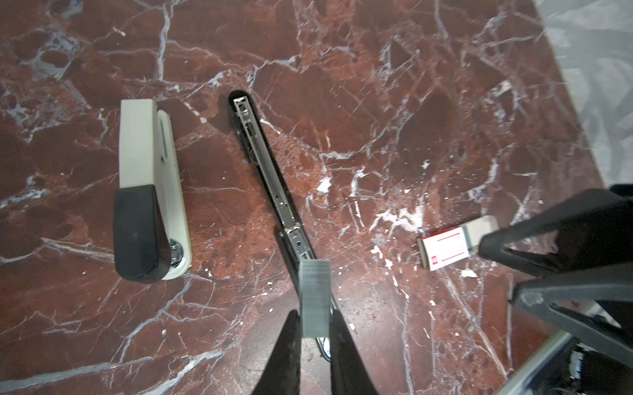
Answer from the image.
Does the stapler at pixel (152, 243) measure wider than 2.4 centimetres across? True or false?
True
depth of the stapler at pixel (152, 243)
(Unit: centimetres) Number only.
15.6
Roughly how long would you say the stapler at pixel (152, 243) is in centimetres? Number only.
14.5
